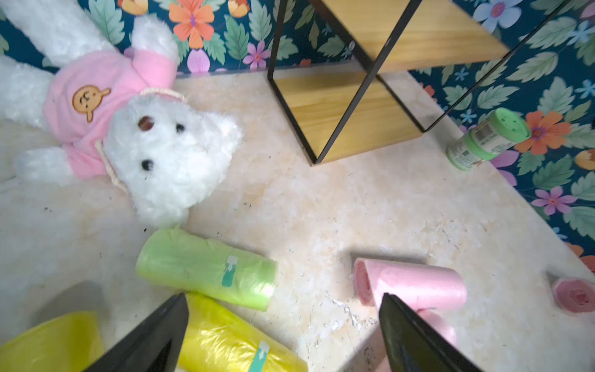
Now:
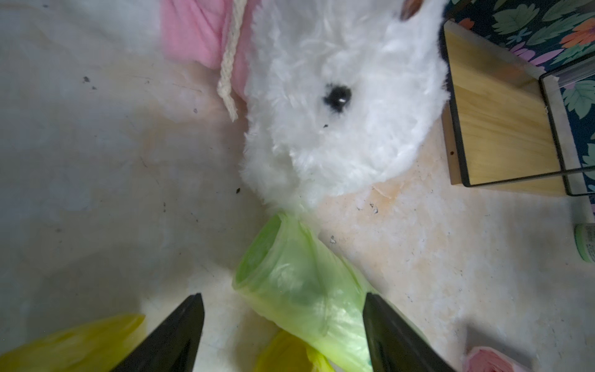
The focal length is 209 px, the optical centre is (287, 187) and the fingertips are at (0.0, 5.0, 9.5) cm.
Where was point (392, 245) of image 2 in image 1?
[267, 222]
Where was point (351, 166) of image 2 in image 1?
[171, 188]
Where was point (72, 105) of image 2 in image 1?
[40, 224]
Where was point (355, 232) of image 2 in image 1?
[235, 224]
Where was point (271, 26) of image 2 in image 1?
[109, 151]
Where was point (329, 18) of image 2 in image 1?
[120, 141]
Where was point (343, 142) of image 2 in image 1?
[159, 181]
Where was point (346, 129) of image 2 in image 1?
[155, 175]
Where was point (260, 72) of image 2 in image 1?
[116, 169]
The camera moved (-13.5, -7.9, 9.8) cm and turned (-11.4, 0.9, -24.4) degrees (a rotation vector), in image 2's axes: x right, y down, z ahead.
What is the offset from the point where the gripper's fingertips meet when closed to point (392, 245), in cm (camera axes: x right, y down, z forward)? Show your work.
In image 1: (267, 222)
Lens distortion: small
Corrected for the turn = (267, 222) rotated by (11.4, -0.9, 24.4) degrees = (260, 169)
Disparity in x = 260 - 392 = -132 px
Pixels from centre = 260 - 287 = -27 px
Depth = (focal length * move right - pixels from centre * move ahead) / disparity = (209 * (-13.5) - (-27) * 9.8) / (-132) = (-2821.5 - (-264.6)) / (-132) = -2556.9 / (-132) = 19.4 cm
Right of the camera: about 9.8 cm
Down from the camera: about 5.1 cm
From the fingertips = (right, down, depth) - fingertips = (9.8, 5.1, 19.4) - (0.0, 5.0, 9.5) = (9.8, 0.1, 9.9) cm
Would the fingertips close on that exact spot? no
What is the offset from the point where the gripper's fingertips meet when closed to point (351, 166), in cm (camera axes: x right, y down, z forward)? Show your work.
In image 1: (171, 188)
Lens distortion: small
Corrected for the turn = (171, 188) rotated by (11.4, -0.9, 24.4) degrees = (181, 95)
Disparity in x = 181 - 351 = -170 px
Pixels from centre = 181 - 287 = -106 px
Depth = (focal length * move right - pixels from centre * move ahead) / disparity = (209 * (-13.5) - (-106) * 9.8) / (-170) = (-2821.5 - (-1038.8)) / (-170) = -1782.7 / (-170) = 10.5 cm
Right of the camera = (x - centre x) * depth / focal length = (351 - 287) * 10.5 / 209 = 3.2 cm
Down from the camera = (y - centre y) * depth / focal length = (166 - 187) * 10.5 / 209 = -1.1 cm
From the fingertips = (right, down, depth) - fingertips = (3.2, -1.1, 10.5) - (0.0, 5.0, 9.5) = (3.2, -6.1, 1.0) cm
Would the fingertips close on that exact spot? no
